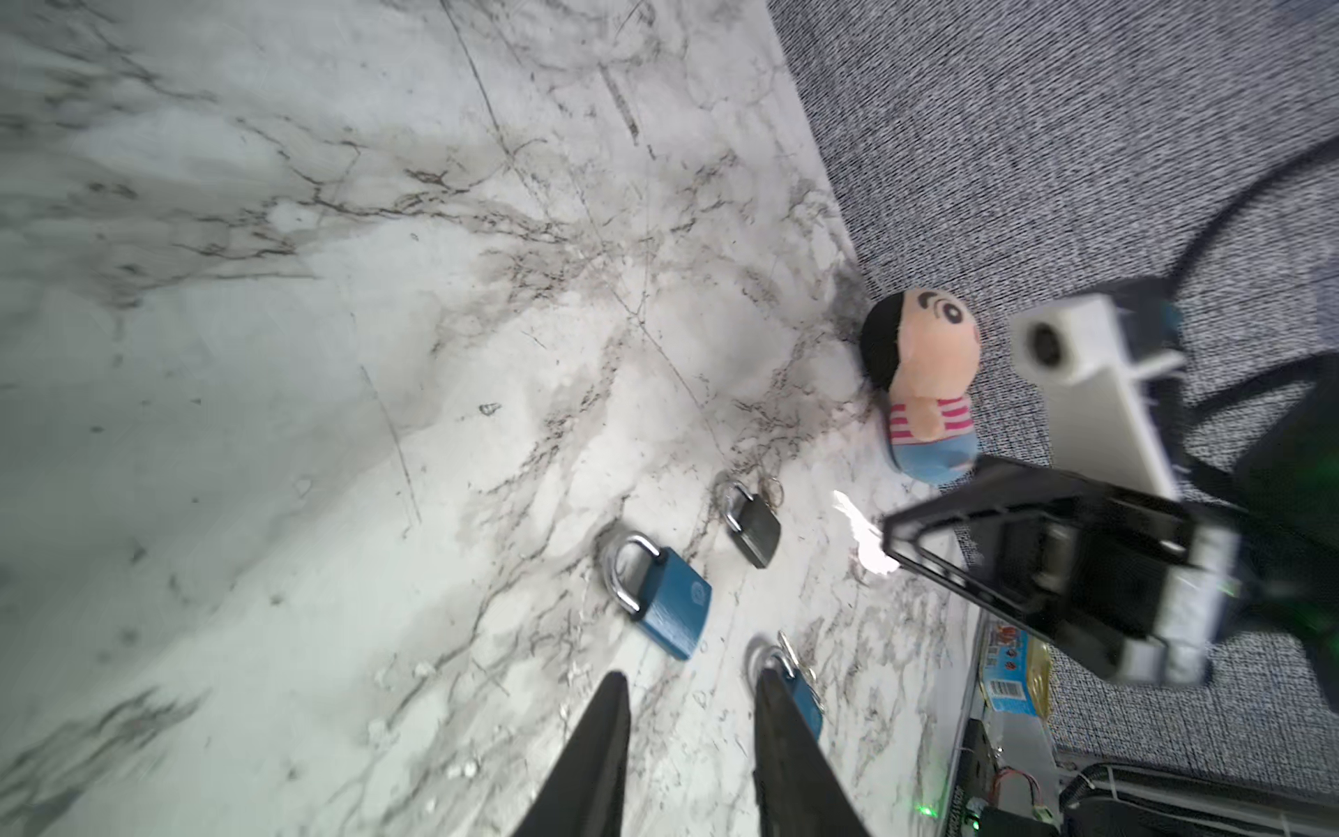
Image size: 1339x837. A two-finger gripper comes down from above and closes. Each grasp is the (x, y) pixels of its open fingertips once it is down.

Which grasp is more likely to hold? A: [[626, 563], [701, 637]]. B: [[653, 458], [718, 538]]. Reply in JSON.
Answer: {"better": "A", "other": "misses"}

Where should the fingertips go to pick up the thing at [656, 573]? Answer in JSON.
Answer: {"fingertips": [[648, 506], [676, 703]]}

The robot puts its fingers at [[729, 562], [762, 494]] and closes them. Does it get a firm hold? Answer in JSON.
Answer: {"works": true}

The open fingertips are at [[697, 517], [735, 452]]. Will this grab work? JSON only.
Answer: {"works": false, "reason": "misses"}

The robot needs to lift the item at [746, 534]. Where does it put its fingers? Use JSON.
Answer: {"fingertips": [[725, 577], [771, 490]]}

